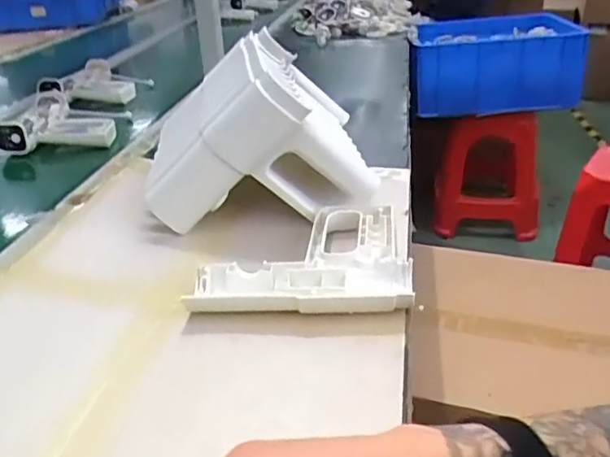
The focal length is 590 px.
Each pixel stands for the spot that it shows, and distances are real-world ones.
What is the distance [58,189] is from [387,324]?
729 mm

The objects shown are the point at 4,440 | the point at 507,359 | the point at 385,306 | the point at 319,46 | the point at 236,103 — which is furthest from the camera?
the point at 319,46

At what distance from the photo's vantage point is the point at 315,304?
1.724 ft

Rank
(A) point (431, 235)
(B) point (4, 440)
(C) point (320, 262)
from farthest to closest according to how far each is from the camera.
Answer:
(A) point (431, 235), (C) point (320, 262), (B) point (4, 440)

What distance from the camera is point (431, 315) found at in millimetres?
1083

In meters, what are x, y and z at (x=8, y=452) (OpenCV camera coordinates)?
(-0.218, 0.165, 0.434)

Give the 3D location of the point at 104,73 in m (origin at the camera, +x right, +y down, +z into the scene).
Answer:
(-0.491, -0.379, 1.442)

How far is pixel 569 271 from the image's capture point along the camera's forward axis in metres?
1.209

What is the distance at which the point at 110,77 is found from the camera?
1438mm

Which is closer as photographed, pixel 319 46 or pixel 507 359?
pixel 507 359

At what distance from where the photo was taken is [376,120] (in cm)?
109.2

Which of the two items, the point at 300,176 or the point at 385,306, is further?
the point at 300,176

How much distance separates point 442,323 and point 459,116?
1.303m

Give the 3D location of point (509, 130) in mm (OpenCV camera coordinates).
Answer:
(763, -366, 2199)

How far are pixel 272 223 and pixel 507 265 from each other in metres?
0.703

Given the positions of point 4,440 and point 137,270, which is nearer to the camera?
point 4,440

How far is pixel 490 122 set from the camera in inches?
84.80

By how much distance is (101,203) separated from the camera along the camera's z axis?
79.6 cm

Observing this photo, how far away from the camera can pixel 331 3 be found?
2.174 metres

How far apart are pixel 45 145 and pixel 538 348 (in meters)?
0.923

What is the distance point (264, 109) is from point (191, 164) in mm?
106

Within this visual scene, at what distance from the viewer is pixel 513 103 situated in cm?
213.0

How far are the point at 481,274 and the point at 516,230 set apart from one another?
135.3cm
